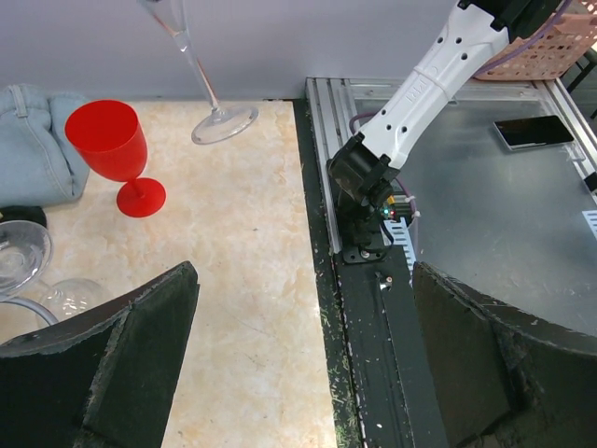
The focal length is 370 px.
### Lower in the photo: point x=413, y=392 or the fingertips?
Point x=413, y=392

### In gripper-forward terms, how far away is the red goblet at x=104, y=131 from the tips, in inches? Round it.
12 inches

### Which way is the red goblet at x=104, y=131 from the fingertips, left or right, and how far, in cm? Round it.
Left 26 centimeters

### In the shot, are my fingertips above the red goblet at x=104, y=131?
No

